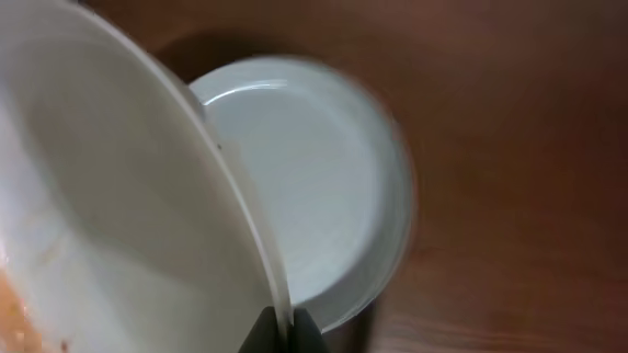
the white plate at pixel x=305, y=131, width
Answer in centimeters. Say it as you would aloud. eleven centimetres
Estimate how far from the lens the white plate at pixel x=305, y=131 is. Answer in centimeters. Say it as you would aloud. twenty-six centimetres
